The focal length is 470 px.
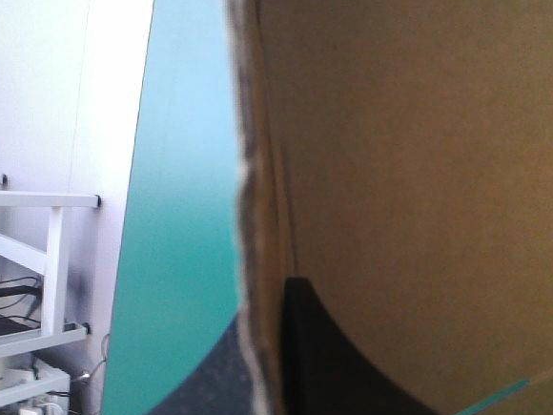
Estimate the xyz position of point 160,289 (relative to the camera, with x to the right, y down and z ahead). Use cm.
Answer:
(-12.3, 8.7, 50.7)

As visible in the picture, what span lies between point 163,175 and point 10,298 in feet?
6.419

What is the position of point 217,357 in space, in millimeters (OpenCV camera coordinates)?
(-10, 26, 82)

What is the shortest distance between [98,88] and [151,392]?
148.0 centimetres

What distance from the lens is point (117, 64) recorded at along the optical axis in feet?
5.425

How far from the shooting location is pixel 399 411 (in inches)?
2.56

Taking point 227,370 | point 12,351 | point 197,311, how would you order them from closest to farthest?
point 227,370
point 197,311
point 12,351

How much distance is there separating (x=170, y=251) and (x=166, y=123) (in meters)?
0.136

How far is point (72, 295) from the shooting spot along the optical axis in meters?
1.847

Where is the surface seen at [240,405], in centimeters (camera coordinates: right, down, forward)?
(-0.5, 2.8, 6.7)

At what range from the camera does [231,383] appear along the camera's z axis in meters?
0.074

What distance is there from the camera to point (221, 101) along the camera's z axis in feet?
1.474

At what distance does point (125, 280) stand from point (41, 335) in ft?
4.533

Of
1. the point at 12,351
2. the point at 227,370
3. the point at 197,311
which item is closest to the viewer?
the point at 227,370

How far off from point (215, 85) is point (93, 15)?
1.582 metres

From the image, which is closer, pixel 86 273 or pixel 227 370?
pixel 227 370

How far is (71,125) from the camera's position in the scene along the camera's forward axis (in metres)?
1.867

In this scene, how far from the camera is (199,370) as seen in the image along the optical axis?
7.9 cm

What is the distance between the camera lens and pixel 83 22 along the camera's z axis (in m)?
1.821

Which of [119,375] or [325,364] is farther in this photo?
[119,375]

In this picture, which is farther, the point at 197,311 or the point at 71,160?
the point at 71,160

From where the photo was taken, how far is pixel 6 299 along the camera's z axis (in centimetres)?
211.2
